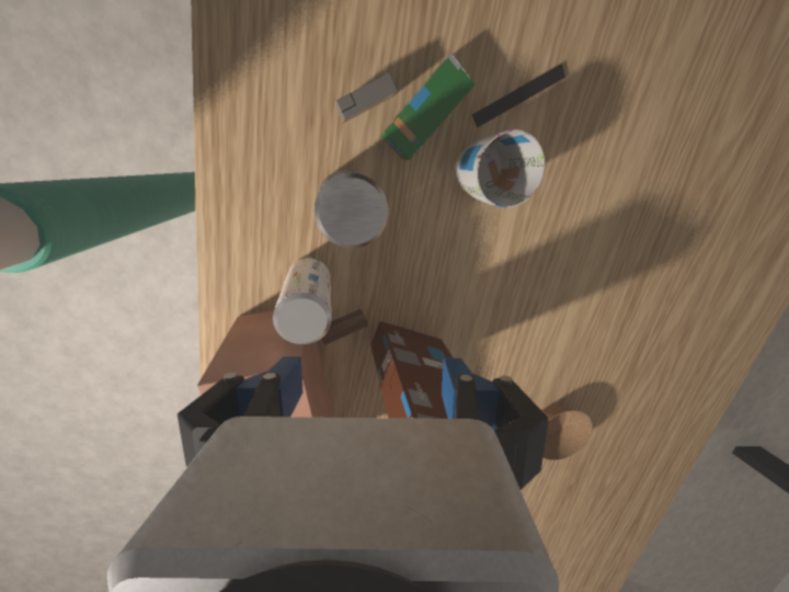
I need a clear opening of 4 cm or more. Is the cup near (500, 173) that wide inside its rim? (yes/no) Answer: Yes
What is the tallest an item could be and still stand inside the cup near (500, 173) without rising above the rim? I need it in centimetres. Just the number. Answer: 8
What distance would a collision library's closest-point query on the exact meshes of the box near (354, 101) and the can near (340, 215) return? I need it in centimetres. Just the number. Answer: 5
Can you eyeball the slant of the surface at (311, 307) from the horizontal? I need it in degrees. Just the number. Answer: 1
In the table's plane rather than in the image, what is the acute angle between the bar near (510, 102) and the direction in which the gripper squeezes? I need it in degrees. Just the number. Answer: 28
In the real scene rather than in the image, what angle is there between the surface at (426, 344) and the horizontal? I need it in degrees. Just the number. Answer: 90
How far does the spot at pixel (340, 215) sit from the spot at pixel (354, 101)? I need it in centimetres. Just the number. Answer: 13
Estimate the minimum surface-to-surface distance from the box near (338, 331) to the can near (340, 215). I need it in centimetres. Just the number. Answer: 11
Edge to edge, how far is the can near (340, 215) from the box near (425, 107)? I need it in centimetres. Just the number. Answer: 5
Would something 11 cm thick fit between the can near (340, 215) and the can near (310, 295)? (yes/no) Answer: No
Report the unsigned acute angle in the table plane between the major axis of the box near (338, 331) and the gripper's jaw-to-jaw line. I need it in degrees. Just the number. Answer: 22
